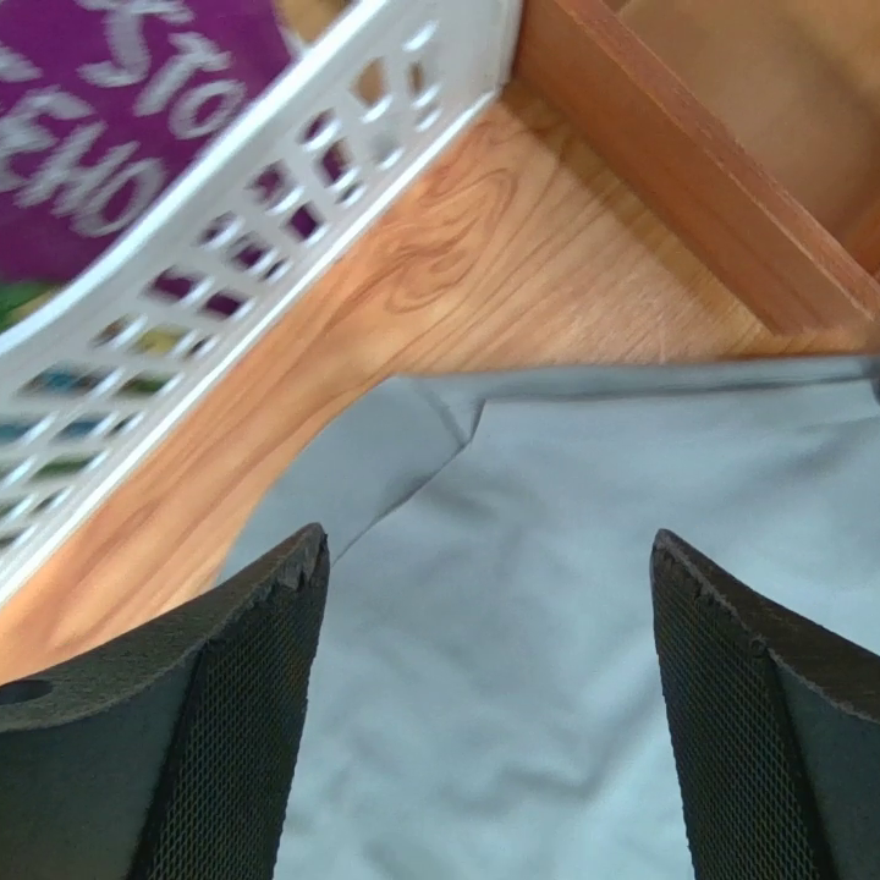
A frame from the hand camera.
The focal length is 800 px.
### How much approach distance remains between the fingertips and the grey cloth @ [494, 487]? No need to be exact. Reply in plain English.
Roughly 2 in.

